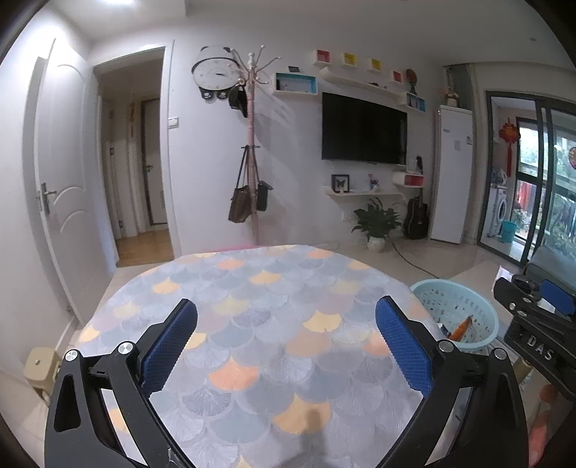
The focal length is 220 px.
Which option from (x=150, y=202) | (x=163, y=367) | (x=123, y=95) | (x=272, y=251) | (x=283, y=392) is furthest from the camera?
(x=150, y=202)

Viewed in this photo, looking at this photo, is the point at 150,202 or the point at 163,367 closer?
the point at 163,367

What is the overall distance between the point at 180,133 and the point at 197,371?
1.790 meters

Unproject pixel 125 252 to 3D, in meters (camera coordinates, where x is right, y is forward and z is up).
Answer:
(-2.049, 2.271, -0.221)

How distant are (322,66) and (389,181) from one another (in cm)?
140.8

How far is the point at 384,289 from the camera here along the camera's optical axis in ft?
1.196

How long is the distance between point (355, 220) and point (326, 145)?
0.844 meters

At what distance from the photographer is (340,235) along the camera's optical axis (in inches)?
89.95

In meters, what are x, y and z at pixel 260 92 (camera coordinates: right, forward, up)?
(-0.225, 1.599, 1.185)

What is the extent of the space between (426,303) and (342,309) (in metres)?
0.376

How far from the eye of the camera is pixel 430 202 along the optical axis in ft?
8.210

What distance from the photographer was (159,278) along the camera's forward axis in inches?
15.91

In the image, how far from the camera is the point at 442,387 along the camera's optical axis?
0.042m

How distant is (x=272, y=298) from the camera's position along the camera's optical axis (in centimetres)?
36.3

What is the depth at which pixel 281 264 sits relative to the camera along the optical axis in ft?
1.544

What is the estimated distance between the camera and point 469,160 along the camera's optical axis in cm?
190.9

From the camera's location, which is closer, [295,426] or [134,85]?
[295,426]

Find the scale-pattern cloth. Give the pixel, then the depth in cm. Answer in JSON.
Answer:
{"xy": [268, 288], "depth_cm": 39.2}
